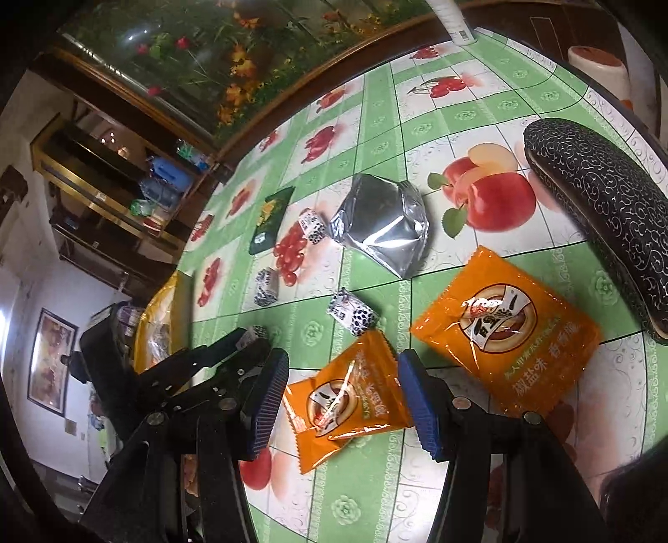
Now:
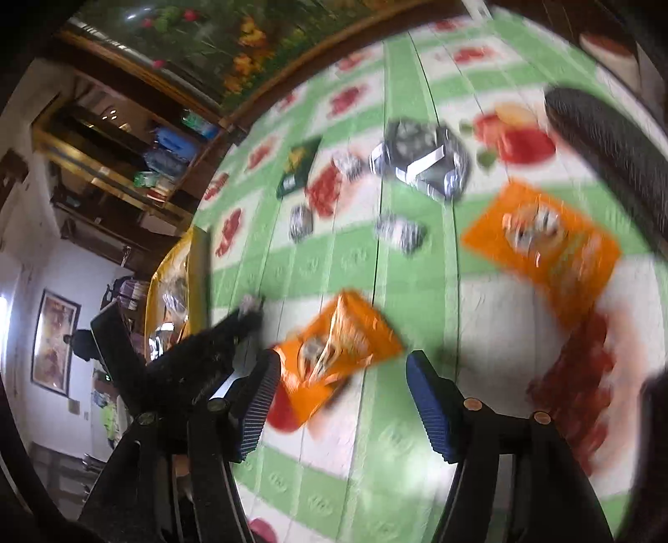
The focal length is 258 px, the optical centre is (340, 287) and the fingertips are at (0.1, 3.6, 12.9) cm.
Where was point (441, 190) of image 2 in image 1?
[398, 262]
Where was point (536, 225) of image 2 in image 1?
[499, 311]
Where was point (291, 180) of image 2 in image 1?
[261, 237]
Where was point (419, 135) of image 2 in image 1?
[379, 194]
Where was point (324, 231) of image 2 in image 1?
[288, 296]
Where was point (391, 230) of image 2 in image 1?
[343, 312]
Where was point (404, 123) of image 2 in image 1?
[364, 181]
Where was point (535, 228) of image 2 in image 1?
[497, 315]
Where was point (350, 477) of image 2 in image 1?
[309, 535]
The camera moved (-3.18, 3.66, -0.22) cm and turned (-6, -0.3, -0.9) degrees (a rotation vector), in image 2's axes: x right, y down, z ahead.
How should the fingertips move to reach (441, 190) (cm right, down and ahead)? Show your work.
In image 1: (398, 262)
Lens distortion: too large to triangulate
Depth by eye: about 16.2 cm
Right of the camera: about 7.1 cm
Down from the camera: about -6.8 cm
Offset = (right, down, depth) - fingertips = (7.1, -6.8, 16.2) - (0.1, 3.6, 12.9) = (7.0, -10.4, 3.3) cm
Between the fingers? no
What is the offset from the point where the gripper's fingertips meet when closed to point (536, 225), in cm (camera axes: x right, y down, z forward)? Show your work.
In image 1: (499, 311)
Lens distortion: too large to triangulate
Depth by eye: about 11.1 cm
Right of the camera: about 11.0 cm
Down from the camera: about -3.5 cm
Offset = (right, down, depth) - fingertips = (11.0, -3.5, 11.1) - (0.1, 3.6, 12.9) = (10.9, -7.1, -1.8) cm
Between the fingers? no
